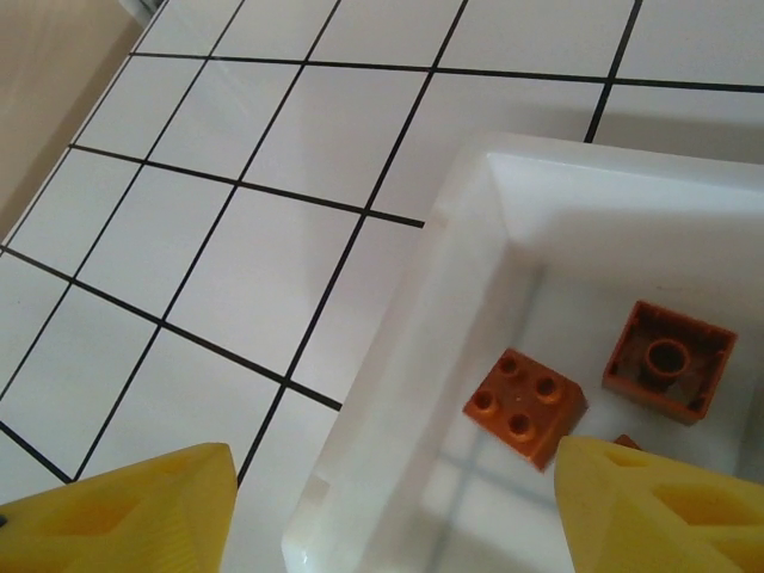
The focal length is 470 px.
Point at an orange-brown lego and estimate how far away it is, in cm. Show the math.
Position in the image: (523, 402)
Endpoints: (502, 439), (552, 371)
Apparent size = √((552 - 502)² + (439 - 371)²) = 84 px
Real size ≈ 3.1 cm
Distance = focal length · real size / apparent size = 470 · 3.1 / 84 = 17.3 cm
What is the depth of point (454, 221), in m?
0.149
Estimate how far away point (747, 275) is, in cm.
14.9
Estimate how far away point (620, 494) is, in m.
0.068
